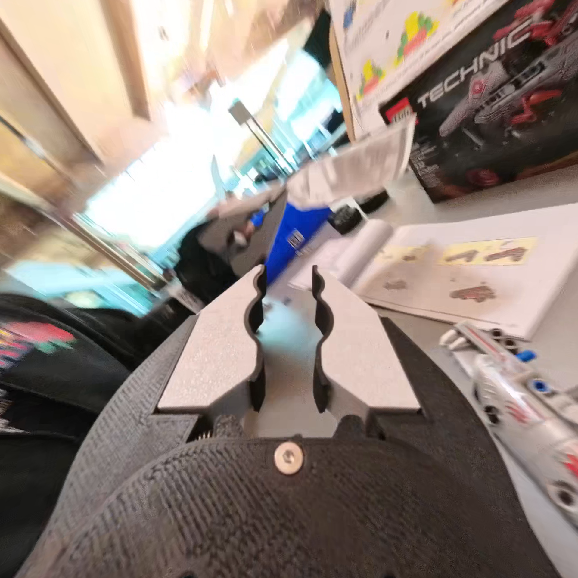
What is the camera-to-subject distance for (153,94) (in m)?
4.470

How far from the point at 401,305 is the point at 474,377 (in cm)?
11.2

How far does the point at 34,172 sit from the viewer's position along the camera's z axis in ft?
12.253

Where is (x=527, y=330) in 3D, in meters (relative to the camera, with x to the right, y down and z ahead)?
(0.145, 0.026, 0.148)

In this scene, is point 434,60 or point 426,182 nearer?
point 434,60

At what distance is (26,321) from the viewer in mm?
293

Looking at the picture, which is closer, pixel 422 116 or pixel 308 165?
pixel 308 165

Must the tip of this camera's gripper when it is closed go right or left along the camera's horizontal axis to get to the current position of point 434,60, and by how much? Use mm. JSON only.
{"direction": "right", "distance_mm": 131}

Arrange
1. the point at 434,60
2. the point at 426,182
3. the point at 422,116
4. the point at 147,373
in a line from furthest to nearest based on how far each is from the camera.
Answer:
the point at 426,182
the point at 422,116
the point at 434,60
the point at 147,373

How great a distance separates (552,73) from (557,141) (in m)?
0.052

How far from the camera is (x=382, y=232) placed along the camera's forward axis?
34.1 centimetres

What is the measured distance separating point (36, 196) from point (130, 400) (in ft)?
18.162

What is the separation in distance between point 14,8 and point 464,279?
4189mm

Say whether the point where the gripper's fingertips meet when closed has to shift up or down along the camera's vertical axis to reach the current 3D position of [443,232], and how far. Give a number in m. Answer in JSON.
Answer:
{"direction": "up", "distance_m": 0.049}

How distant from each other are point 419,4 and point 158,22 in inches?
202.08

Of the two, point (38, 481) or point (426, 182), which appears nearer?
point (38, 481)

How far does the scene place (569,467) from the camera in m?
0.090

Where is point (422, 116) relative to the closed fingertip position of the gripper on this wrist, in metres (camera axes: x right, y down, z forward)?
(0.139, -0.166, 0.101)

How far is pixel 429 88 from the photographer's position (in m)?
0.233

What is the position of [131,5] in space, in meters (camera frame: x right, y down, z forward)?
(-1.769, -3.185, 2.722)

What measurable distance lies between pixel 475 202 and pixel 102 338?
51.4cm

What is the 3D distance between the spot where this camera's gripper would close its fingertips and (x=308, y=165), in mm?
99

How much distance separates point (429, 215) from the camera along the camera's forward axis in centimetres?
31.8

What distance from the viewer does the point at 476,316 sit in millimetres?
177

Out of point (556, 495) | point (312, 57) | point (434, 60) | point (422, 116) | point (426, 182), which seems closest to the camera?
point (556, 495)

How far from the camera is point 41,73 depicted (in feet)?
8.178

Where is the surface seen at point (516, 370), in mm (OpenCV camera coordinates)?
(112, 40, 120)
